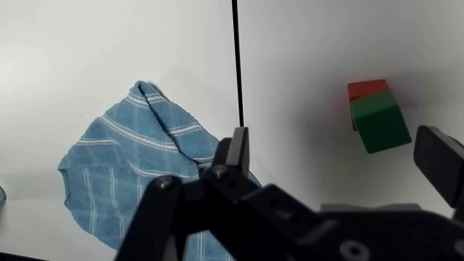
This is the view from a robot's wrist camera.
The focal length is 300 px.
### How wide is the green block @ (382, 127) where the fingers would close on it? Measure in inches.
It's about 1.9 inches across.

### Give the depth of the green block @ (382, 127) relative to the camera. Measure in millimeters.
I'd say 329 millimeters.

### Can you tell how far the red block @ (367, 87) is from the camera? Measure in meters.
That's 0.395 meters.

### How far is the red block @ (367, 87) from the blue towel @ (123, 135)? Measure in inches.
Around 14.4 inches.

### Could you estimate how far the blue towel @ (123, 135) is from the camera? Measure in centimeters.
Maybe 46.7 centimeters.

